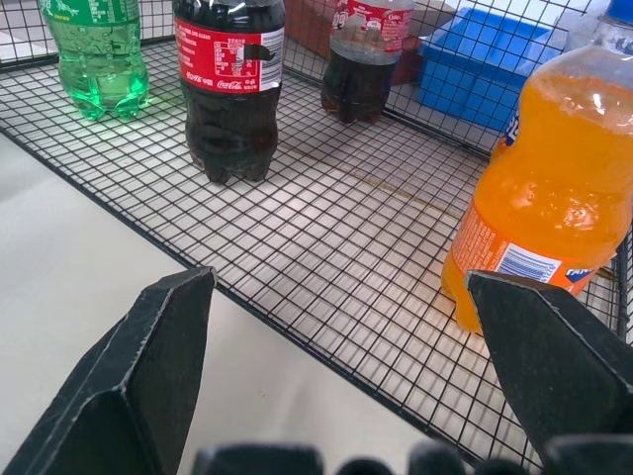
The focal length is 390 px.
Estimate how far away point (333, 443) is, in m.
0.154
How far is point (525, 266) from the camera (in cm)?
16.8
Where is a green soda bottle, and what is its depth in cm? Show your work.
Pixel: (95, 32)
Edge pixels: (59, 62), (140, 51)
Span in pixels = sqrt((140 - 59)^2 + (62 - 51)^2) = 82 px
Real span ≈ 5.5 cm
Depth = focal length * real span / span in pixels = 390 * 5.5 / 82 = 26.2 cm
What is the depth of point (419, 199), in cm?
29.0
